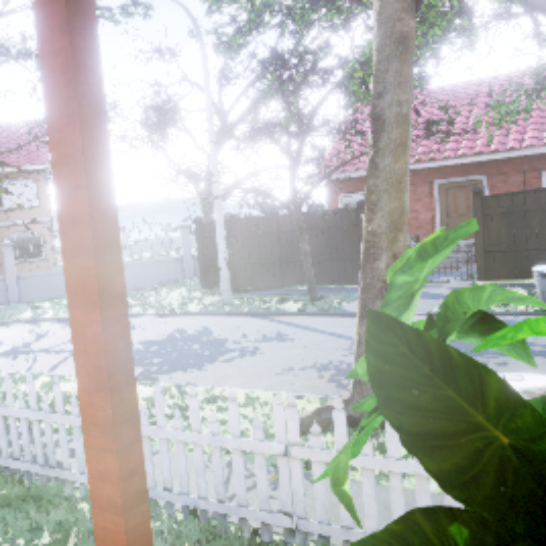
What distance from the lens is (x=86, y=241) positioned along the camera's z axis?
229cm

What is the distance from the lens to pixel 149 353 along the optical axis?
13.6 m

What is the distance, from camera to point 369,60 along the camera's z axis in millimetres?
11827

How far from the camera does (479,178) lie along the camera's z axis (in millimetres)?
24667

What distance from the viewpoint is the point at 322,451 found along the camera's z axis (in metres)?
4.93

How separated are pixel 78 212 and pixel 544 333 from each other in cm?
161

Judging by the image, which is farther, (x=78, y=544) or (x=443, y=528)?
(x=78, y=544)

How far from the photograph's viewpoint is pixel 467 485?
1.25 m

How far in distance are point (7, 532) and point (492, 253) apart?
16456mm

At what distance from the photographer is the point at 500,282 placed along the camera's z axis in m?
19.7

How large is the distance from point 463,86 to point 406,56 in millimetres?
22667

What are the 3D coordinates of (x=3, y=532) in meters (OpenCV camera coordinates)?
(-2.28, 2.20, 5.12)

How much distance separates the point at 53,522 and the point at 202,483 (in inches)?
54.1

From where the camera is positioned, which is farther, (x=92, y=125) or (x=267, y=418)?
(x=267, y=418)

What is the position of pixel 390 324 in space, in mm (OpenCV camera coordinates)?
(226, 110, 1410)

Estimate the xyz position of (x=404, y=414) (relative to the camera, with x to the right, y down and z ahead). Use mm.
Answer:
(233, 270, 1291)

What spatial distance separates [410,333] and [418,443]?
22 centimetres

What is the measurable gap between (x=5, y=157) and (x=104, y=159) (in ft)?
116

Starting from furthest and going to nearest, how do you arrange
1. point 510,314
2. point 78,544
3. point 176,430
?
point 510,314 > point 176,430 > point 78,544

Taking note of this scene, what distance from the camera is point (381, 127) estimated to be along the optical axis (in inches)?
301

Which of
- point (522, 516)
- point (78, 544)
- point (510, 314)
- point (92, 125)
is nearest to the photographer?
point (522, 516)

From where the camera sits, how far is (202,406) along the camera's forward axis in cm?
916

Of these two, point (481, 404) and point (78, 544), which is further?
point (78, 544)
